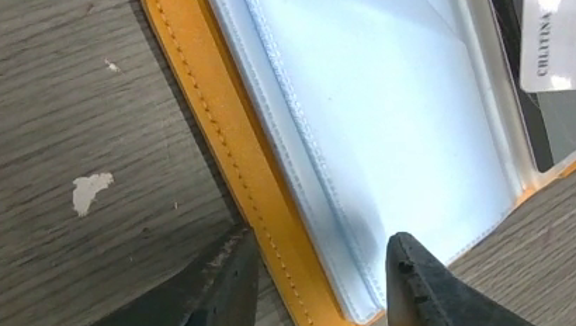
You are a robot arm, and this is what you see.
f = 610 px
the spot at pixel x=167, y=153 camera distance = 6 in
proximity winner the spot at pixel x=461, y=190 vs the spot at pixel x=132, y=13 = the spot at pixel x=132, y=13
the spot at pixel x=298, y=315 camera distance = 6 in
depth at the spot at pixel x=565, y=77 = 6 in
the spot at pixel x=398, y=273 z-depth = 5 in
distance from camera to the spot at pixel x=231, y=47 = 5 in
